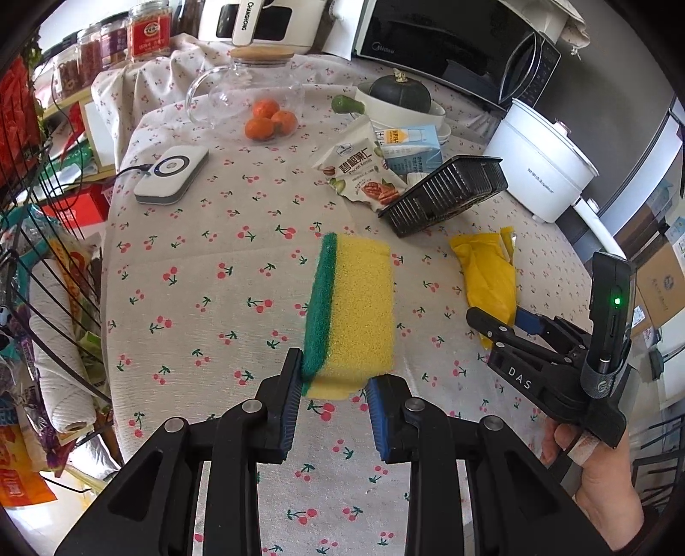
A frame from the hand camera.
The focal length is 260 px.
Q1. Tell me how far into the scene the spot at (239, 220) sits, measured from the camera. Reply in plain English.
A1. Maybe 0.221 m.

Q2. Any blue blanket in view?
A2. nope

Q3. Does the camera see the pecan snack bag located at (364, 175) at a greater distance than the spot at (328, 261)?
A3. yep

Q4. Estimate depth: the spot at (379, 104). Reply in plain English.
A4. It's 0.303 m away.

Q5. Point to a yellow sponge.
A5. (355, 308)

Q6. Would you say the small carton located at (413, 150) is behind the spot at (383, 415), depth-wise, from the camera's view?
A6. yep

